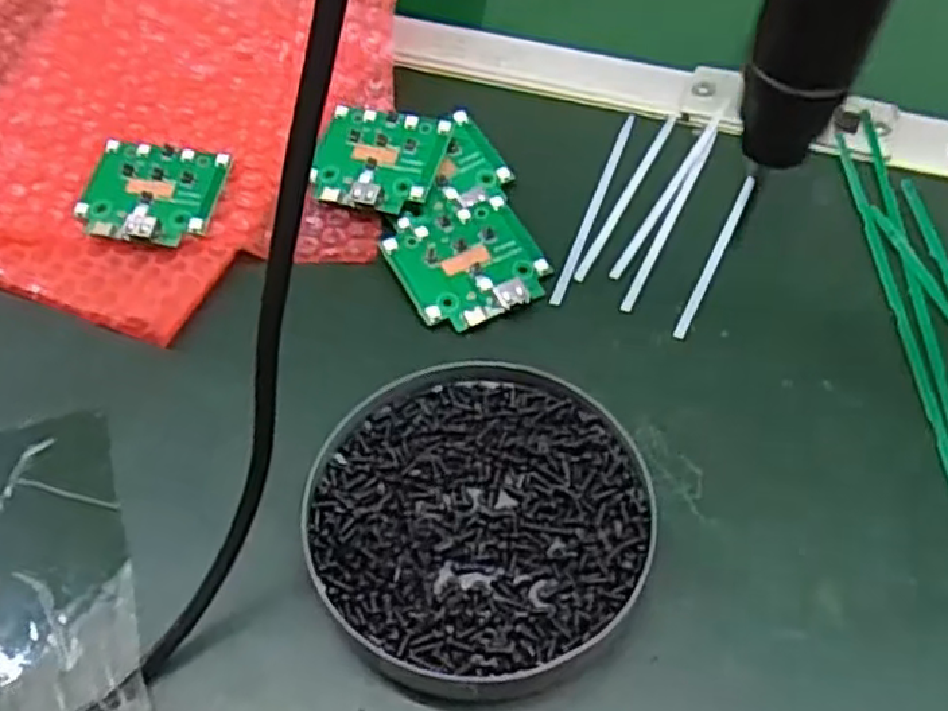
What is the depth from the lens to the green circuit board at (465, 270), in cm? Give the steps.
Edges: (429, 198), (501, 316)
Physical size parallel to the image plane ≈ 5.8 cm
Size in the image = sqrt((501 - 429)^2 + (316 - 198)^2) = 138 px
Focal length ≈ 940 px
Distance from the camera = focal length * physical size / size in the image = 940 * 5.8 / 138 = 39.5 cm
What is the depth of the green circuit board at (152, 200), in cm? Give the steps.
Edges: (86, 185), (217, 203)
Physical size parallel to the image plane ≈ 5.8 cm
Size in the image = sqrt((217 - 86)^2 + (203 - 185)^2) = 132 px
Distance from the camera = focal length * physical size / size in the image = 940 * 5.8 / 132 = 41.3 cm
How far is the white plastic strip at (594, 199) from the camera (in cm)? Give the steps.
Edges: (631, 114), (553, 306)
Physical size parallel to the image plane ≈ 9.3 cm
Size in the image = sqrt((631 - 553)^2 + (306 - 114)^2) = 207 px
Distance from the camera = focal length * physical size / size in the image = 940 * 9.3 / 207 = 42.2 cm
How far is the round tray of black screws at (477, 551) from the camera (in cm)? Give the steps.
Edges: (300, 531), (657, 531)
Physical size parallel to the image plane ≈ 12.0 cm
Size in the image = 657 - 300 = 357 px
Distance from the camera = focal length * physical size / size in the image = 940 * 12.0 / 357 = 31.6 cm
